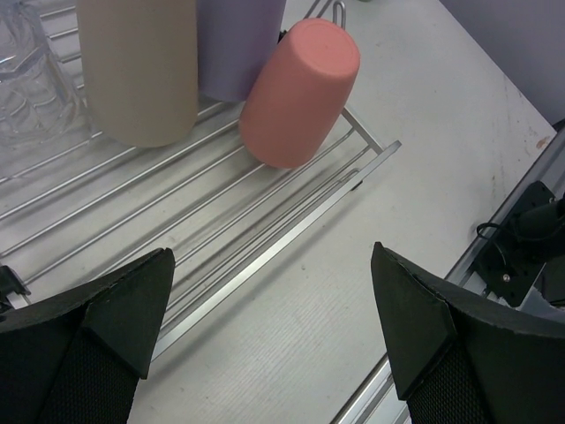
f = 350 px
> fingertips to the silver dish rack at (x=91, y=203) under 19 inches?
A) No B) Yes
B
